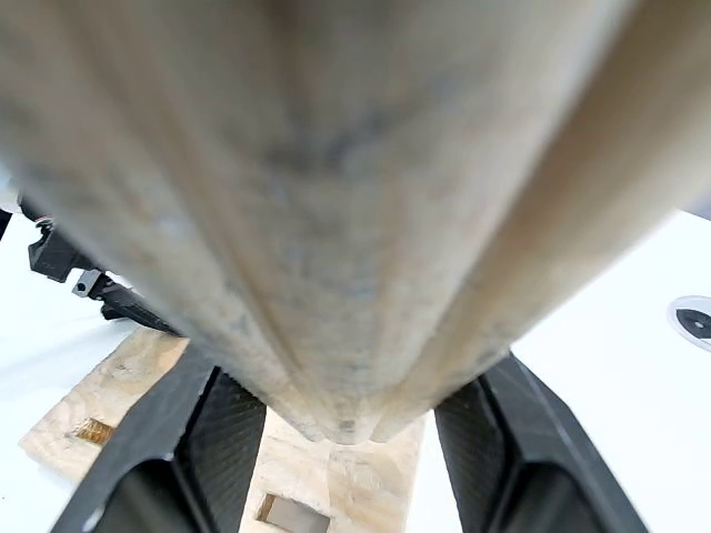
The spot at (330, 416) is how far from the camera in cm? Roughly is fine.
8 centimeters.
What's the camera depth reading for the bars at pixel (332, 222) in cm? Roughly is fine.
4 centimeters.
Work out whether the spot at (61, 176) or the spot at (357, 503) is the more distant one.
The spot at (357, 503).
Find the distance between the spot at (558, 141) and the camera. Measure in cm. Roughly is fine.
4 centimeters.
Work out whether the spot at (36, 492) or the spot at (344, 308) is the more distant one.
The spot at (36, 492).
For the log: distance between the bars at pixel (332, 222) and the spot at (558, 141) in cm? Roughly is fine.
3 centimeters.
Distance of the spot at (641, 418) from the lens in cm? Roughly is fine.
20 centimeters.
